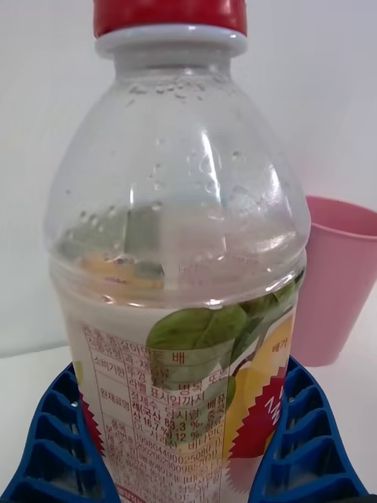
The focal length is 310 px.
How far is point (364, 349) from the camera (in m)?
0.523
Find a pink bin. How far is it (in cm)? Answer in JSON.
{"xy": [342, 248], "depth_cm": 37.1}
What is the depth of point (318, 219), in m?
0.513
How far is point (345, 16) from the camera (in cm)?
39.9
